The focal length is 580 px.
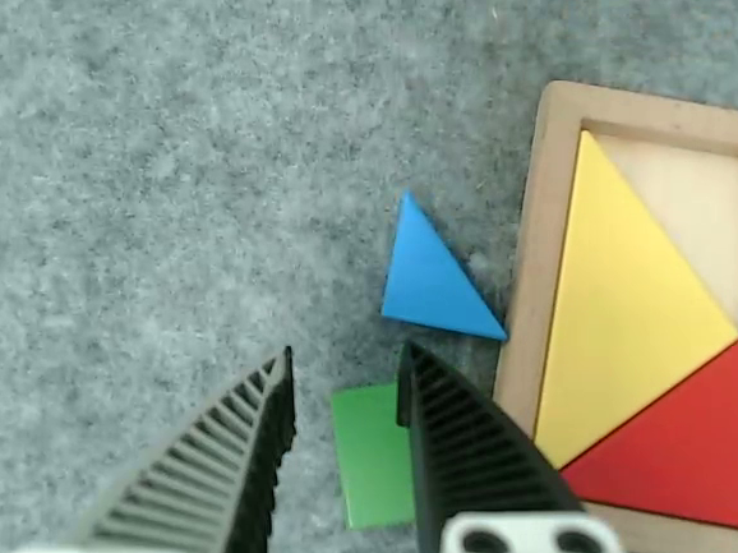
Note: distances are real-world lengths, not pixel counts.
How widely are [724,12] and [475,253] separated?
0.346ft

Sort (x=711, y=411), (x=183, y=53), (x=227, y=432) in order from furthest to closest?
(x=183, y=53), (x=711, y=411), (x=227, y=432)

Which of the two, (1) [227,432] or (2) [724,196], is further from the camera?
(2) [724,196]

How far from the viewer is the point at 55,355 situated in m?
0.161

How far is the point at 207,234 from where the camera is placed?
16.5 cm

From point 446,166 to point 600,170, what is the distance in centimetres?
4.2

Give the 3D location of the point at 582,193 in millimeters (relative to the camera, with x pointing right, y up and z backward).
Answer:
(58, 22, -158)

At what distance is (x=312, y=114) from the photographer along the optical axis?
17.0 cm

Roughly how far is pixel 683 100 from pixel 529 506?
141 mm

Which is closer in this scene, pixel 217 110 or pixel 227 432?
pixel 227 432

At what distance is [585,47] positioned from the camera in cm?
17.4

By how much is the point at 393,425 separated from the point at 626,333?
0.066 m

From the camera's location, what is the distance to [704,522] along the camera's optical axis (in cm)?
15.0

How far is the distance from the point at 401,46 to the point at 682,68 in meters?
0.083

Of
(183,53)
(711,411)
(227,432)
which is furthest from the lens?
(183,53)

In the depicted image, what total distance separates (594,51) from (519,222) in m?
0.057

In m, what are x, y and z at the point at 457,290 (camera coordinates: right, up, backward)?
(0.024, -0.004, -0.155)

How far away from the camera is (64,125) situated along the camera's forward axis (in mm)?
167

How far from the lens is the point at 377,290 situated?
6.44 inches

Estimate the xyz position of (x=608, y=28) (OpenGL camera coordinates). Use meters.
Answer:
(0.071, 0.074, -0.174)

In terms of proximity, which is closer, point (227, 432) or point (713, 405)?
point (227, 432)

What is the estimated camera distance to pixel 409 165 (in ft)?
0.553

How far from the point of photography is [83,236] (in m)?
0.164
